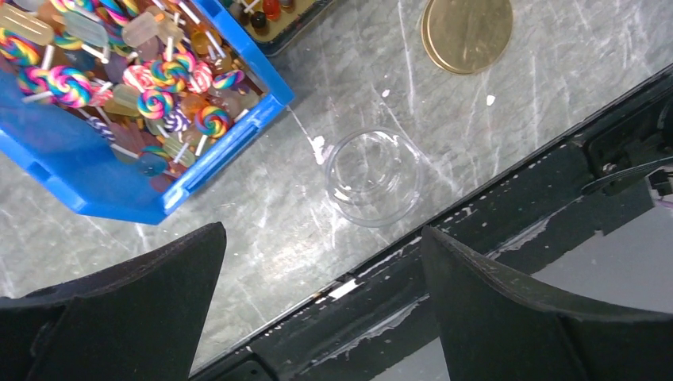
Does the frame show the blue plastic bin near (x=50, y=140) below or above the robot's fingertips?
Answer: Above
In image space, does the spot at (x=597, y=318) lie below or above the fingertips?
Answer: Below
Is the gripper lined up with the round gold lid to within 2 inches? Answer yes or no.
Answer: No
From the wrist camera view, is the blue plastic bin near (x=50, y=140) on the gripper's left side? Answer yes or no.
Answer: Yes
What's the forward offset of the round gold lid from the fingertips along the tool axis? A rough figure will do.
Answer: Approx. 9 inches
